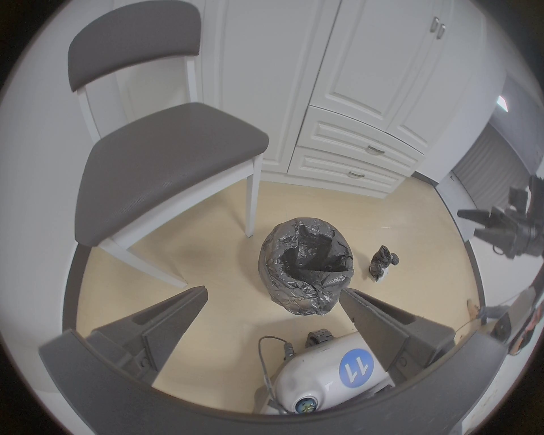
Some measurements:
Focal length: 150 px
Operator: Guess how far point (x=331, y=245) is from the lens. Answer in a sentence.
Robot: Point (x=331, y=245) is at a depth of 41.0 centimeters.
Operator: How far is point (x=345, y=101) to point (x=288, y=327)? Answer in a sentence.
Robot: The 3D distance between point (x=345, y=101) and point (x=288, y=327) comes to 87.5 centimeters.
Operator: dist point (x=281, y=290) to point (x=301, y=155)? Answer in a sentence.
Robot: The actual distance between point (x=281, y=290) and point (x=301, y=155) is close to 59.9 centimeters.
Operator: which one is more distant point (x=210, y=142) or point (x=288, y=327)
Answer in a sentence.
Robot: For point (x=210, y=142) versus point (x=288, y=327), the deeper object is point (x=288, y=327).
